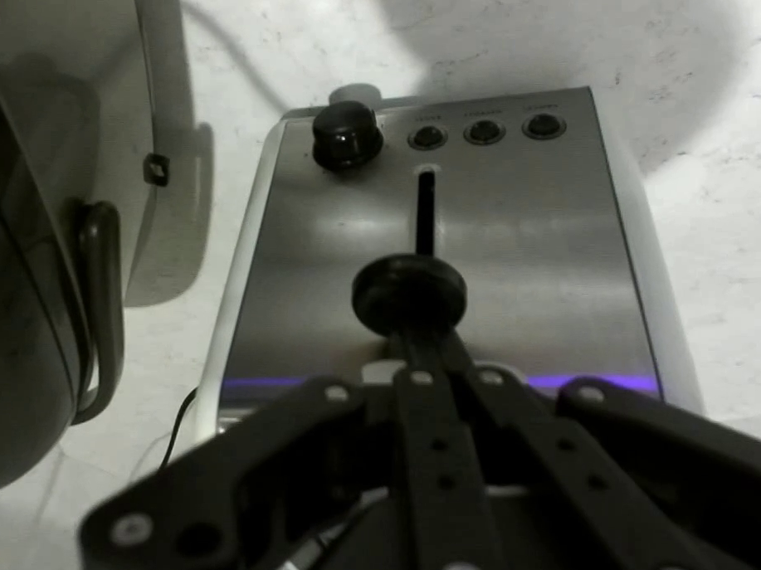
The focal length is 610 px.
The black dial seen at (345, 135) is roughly 2.7 centimetres across.
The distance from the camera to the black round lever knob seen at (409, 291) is 16.5 centimetres.
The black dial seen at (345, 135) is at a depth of 23.7 centimetres.
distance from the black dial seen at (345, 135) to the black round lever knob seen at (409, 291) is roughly 9.5 centimetres
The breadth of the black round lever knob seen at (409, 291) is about 3.2 centimetres.
